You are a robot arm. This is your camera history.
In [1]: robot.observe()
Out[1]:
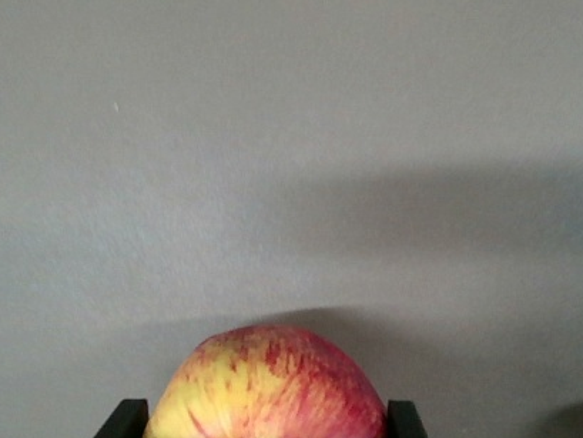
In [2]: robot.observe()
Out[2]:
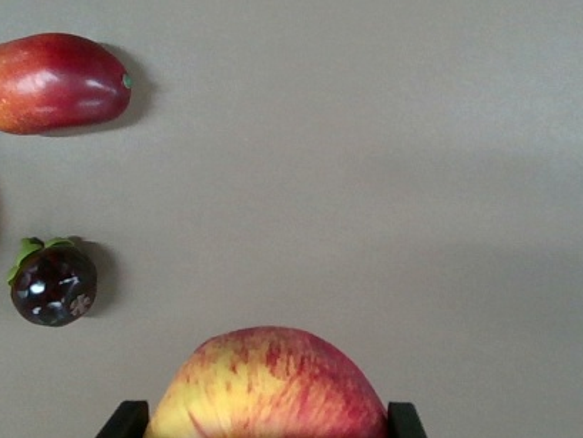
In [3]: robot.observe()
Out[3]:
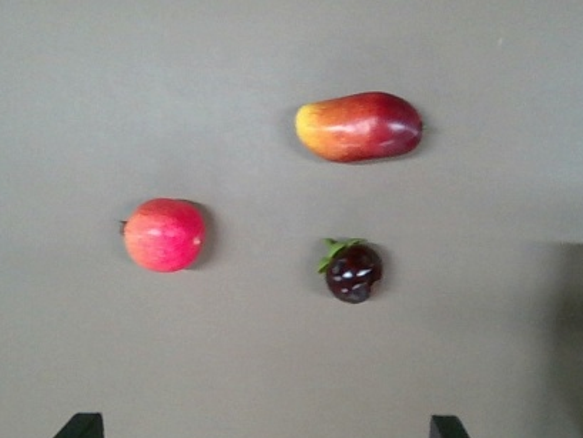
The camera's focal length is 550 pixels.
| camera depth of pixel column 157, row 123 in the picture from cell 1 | 20.6 centimetres |
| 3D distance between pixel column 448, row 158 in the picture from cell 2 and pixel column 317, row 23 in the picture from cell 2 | 14.1 centimetres |
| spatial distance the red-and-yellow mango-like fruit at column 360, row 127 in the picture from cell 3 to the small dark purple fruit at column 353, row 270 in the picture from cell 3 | 13.6 centimetres |
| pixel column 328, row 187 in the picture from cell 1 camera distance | 19.7 centimetres |
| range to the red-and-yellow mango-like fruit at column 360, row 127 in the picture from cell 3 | 51.5 centimetres |
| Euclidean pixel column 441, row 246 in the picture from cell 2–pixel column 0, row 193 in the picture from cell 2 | 34.5 centimetres |
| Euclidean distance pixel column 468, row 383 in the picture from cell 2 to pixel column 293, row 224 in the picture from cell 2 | 19.8 centimetres |
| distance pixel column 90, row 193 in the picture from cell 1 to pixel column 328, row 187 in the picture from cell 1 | 9.0 centimetres |
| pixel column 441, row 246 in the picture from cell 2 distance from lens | 43.4 centimetres |
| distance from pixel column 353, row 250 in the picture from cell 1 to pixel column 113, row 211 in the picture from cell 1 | 9.0 centimetres |
